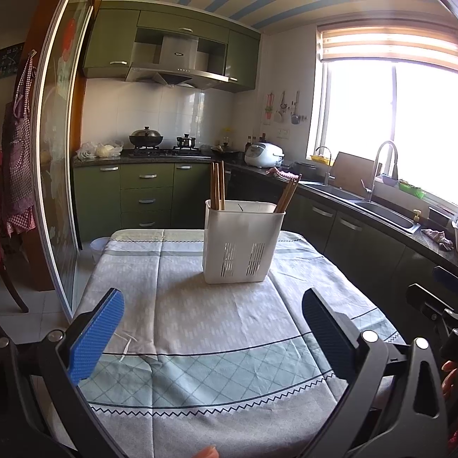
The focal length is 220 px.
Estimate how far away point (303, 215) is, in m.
1.141
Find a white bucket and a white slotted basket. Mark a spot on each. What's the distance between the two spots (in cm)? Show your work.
White bucket: at (97, 245), depth ≈ 150.5 cm
White slotted basket: at (240, 234), depth ≈ 38.3 cm
Difference in the image plane ≈ 93.9 cm
Depth difference = 150.5 − 38.3 = 112.2 cm
Straight-line distance = √(difference in the image plane² + depth difference²) = √(93.9² + 112.2²) = 146.3 cm
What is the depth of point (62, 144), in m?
1.088
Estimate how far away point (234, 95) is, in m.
2.269
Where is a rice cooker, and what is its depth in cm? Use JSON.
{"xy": [260, 155], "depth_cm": 163.7}
